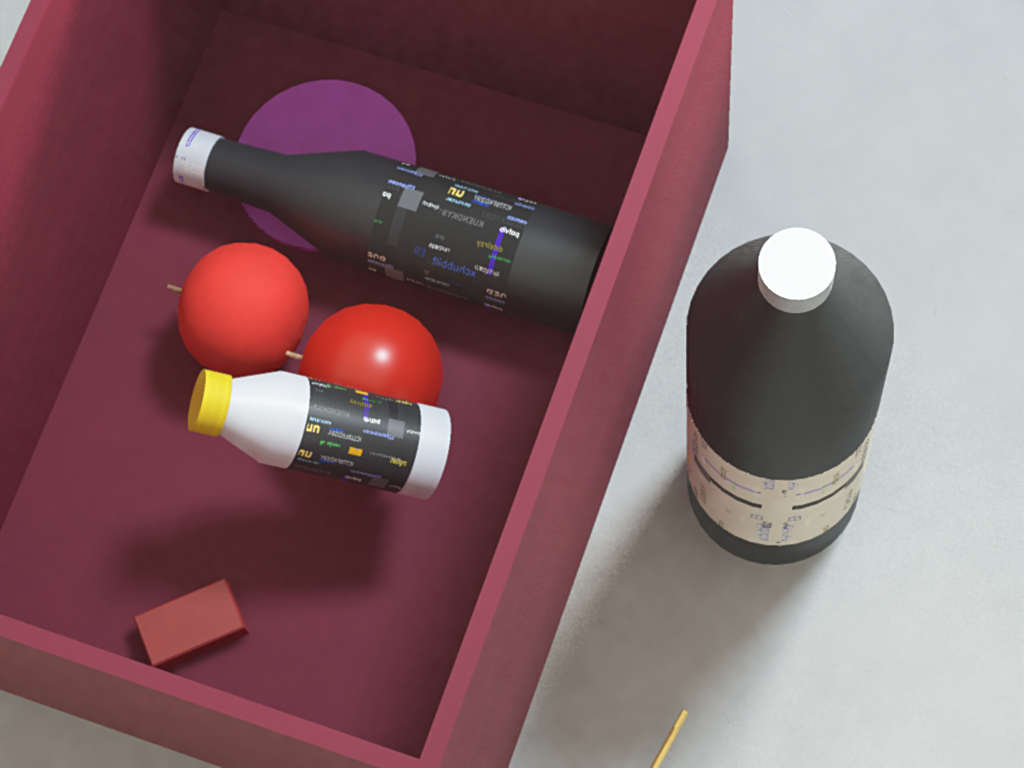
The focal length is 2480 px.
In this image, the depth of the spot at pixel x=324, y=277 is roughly 1.3m.
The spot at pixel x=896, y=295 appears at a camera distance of 1.3m.
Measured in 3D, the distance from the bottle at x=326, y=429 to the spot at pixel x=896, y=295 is 0.3m.
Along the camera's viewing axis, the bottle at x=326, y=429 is 1.2m out.
